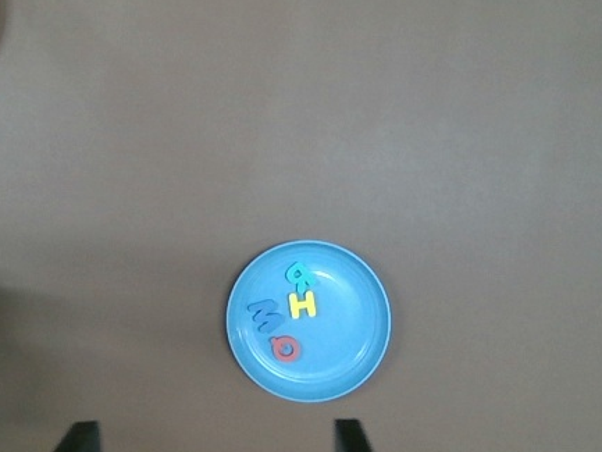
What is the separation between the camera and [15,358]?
674mm

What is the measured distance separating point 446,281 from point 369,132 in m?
0.204

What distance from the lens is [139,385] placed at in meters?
0.675

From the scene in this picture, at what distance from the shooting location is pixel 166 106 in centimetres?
66.3

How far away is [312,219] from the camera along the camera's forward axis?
66.7 centimetres

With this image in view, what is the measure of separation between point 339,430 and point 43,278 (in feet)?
2.072

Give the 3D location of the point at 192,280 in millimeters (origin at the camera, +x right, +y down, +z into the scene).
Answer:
(-137, 69, 671)

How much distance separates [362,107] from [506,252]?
0.807ft

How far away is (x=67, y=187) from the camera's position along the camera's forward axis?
0.667 metres

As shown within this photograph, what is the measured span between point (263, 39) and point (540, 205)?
38.7 centimetres

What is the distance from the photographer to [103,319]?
673 mm

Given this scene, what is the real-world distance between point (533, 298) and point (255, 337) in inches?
13.39

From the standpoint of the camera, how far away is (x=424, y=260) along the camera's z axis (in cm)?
66.9

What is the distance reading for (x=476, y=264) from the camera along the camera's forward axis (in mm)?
669

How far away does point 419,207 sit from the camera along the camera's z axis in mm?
667

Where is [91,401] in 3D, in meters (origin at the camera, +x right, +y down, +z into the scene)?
(-0.275, 0.230, 0.675)

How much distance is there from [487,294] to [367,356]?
163 millimetres

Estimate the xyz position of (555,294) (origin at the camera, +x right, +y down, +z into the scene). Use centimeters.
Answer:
(30.4, 8.2, 67.0)
